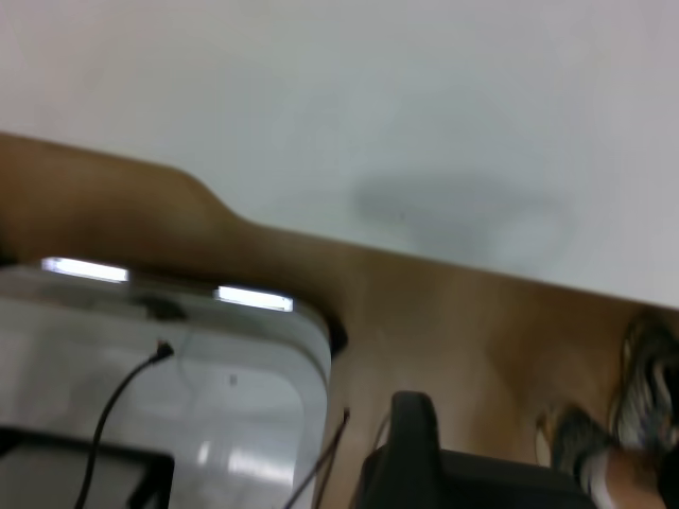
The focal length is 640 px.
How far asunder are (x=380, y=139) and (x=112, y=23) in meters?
0.182

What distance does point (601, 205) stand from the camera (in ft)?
1.379

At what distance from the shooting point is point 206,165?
1.376ft

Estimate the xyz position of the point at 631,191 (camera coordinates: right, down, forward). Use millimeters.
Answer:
(192, -44, 419)

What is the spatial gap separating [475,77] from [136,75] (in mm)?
214

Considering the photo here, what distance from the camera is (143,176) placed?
483mm

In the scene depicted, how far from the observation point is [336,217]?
423 mm

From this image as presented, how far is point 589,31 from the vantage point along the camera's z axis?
0.404 m

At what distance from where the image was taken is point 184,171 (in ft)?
1.397

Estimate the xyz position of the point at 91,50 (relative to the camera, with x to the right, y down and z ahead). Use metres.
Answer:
(-0.152, -0.132, 0.409)

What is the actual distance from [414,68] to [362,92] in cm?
3.6

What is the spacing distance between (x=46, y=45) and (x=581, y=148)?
13.58 inches

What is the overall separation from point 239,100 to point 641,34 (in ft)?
0.834

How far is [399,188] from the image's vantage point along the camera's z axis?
42.0 centimetres

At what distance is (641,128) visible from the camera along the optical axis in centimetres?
41.3

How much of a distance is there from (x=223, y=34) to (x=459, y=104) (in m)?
0.155

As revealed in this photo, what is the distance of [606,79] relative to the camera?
0.409m

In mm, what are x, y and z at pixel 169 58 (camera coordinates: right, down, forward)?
(-104, -127, 409)
